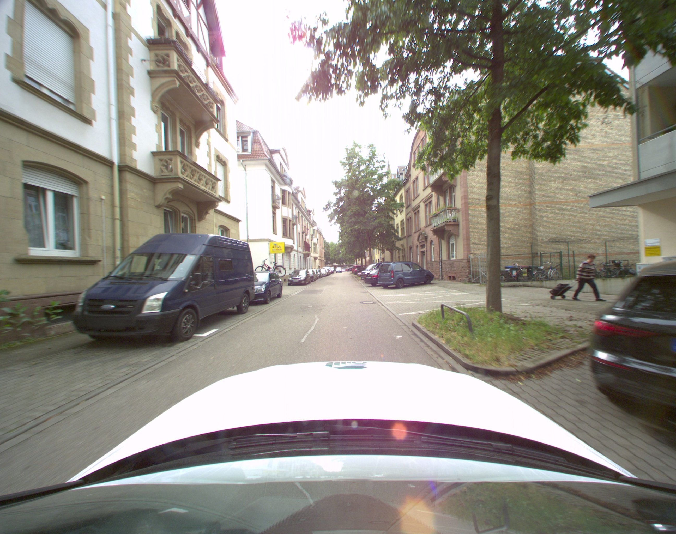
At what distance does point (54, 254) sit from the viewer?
238 inches

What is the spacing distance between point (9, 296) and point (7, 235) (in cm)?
120

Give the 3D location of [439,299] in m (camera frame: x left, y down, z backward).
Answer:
(-4.23, 1.47, -11.05)

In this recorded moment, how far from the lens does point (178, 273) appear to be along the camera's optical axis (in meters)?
6.93

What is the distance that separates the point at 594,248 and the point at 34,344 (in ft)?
83.9

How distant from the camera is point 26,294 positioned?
17.3 ft

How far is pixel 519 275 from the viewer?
14.2 m

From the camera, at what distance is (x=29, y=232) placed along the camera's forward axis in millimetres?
5469

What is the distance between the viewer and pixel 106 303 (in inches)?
188

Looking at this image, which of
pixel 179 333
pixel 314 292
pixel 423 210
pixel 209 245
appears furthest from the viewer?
pixel 423 210

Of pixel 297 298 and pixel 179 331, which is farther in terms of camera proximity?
pixel 297 298

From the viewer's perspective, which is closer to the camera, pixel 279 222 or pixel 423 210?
pixel 423 210

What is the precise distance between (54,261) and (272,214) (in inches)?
807

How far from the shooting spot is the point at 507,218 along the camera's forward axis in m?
17.0

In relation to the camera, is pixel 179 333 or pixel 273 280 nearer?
pixel 179 333

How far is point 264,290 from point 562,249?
740 inches

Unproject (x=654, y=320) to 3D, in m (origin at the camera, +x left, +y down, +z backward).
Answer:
(-2.53, 0.44, -2.06)

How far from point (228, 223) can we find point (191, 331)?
10476 millimetres

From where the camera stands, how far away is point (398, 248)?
3796 centimetres

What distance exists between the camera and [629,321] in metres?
2.16

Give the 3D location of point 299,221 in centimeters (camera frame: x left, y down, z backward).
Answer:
(700, -699, -4042)

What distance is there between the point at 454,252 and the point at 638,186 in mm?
12600

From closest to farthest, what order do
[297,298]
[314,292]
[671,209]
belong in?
[671,209], [297,298], [314,292]
